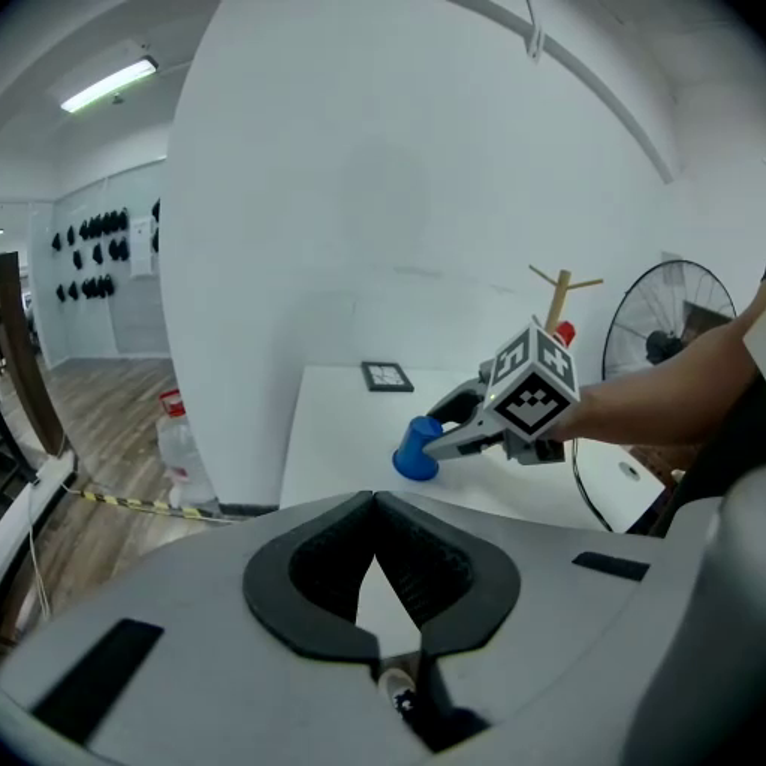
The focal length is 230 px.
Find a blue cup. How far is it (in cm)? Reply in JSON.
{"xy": [418, 449], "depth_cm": 29.7}
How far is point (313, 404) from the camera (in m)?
0.459
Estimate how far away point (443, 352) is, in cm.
68.1
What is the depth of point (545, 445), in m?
0.214
